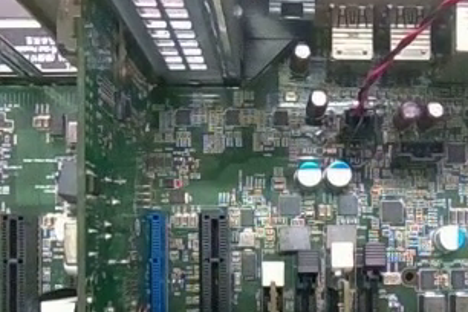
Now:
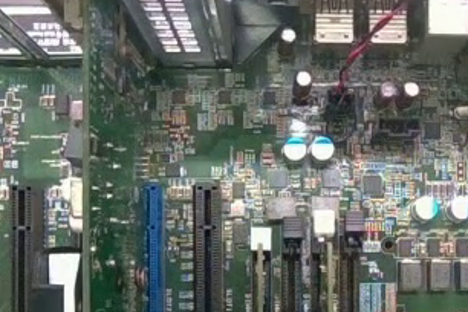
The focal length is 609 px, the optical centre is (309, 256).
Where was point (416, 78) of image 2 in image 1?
[439, 97]
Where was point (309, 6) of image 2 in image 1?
[325, 20]
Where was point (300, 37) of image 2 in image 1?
[315, 53]
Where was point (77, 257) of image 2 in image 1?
[72, 305]
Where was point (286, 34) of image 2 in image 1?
[300, 49]
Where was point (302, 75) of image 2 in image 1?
[317, 95]
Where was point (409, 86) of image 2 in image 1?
[433, 106]
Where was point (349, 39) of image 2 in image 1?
[368, 55]
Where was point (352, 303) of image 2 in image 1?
out of view
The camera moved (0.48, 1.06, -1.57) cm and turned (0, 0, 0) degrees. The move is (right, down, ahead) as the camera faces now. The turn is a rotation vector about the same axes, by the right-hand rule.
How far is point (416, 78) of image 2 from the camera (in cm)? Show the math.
Same point in image 1: (439, 97)
Lens distortion: small
Without the rotation = (439, 97) rotated by (0, 0, 0) degrees = (439, 97)
Parallax in x = 439 - 416 = 23 px
Pixels from centre = 439 - 309 = 130 px
Depth = (focal length · move right - pixels from centre · move ahead) / parallax = (609 · 0.48 - 130 · (-1.57)) / 23 = (292.32 - (-204.1)) / 23 = 496.42 / 23 = 21.6 cm
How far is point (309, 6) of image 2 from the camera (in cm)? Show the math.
Same point in image 1: (325, 20)
Lens distortion: small
Without the rotation = (325, 20) rotated by (0, 0, 0) degrees = (325, 20)
Parallax in x = 325 - 309 = 16 px
Pixels from centre = 325 - 309 = 16 px
Depth = (focal length · move right - pixels from centre · move ahead) / parallax = (609 · 0.48 - 16 · (-1.57)) / 16 = (292.32 - (-25.12)) / 16 = 317.44 / 16 = 19.8 cm
